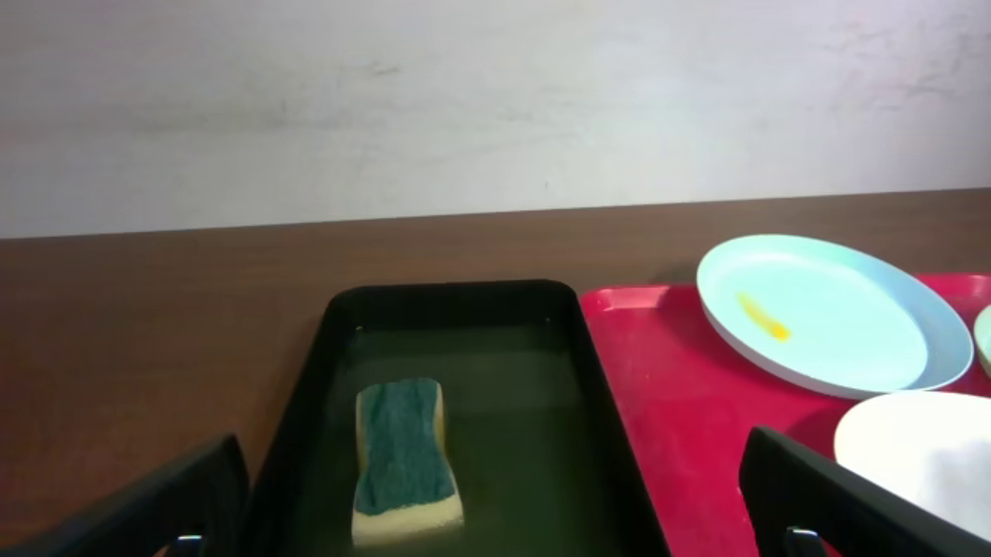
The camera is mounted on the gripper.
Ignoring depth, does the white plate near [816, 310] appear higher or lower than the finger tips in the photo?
higher
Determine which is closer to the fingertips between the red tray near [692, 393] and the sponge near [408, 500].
the sponge
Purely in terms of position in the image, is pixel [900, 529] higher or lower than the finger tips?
lower
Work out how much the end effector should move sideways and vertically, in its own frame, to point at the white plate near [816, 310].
right 10.2 inches / down 5.1 inches
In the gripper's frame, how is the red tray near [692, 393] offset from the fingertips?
right 5.3 inches / down 5.9 inches / forward 8.0 inches
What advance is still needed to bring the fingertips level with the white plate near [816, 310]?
11.2 inches
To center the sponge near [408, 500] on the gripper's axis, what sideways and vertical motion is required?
left 1.7 inches / down 5.1 inches
